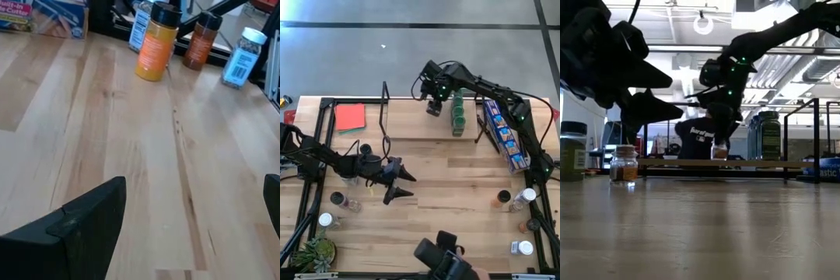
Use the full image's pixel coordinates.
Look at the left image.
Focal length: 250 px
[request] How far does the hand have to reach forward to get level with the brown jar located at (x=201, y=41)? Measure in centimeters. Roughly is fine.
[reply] ~42 cm
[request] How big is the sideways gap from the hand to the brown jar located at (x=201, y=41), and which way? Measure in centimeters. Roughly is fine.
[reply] 5 cm to the right
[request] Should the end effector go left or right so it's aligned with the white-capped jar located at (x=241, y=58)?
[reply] Right
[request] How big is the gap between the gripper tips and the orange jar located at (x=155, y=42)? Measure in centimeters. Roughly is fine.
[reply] ~32 cm
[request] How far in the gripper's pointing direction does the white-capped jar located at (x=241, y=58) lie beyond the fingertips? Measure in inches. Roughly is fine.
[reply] ~16 in
